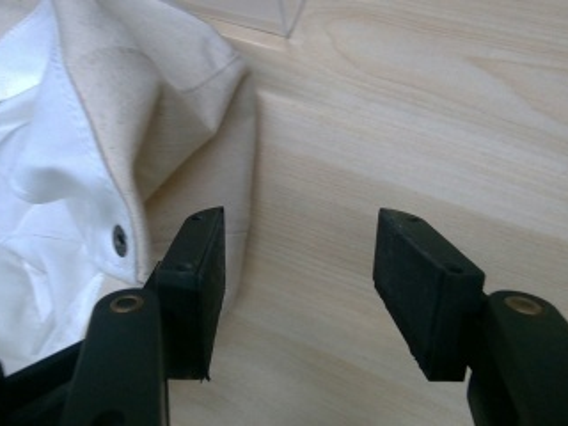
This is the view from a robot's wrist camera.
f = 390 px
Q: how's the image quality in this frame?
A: It's a bit soft and low-res, but the main objects are easy to make out.
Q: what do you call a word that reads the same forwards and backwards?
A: a palindrome
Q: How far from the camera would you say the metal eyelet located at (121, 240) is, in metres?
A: 0.095m
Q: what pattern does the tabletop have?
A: light wood grain
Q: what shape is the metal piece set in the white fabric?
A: round
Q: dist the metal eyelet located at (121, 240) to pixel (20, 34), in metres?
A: 0.144m
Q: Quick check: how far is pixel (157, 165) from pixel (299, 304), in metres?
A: 0.088m
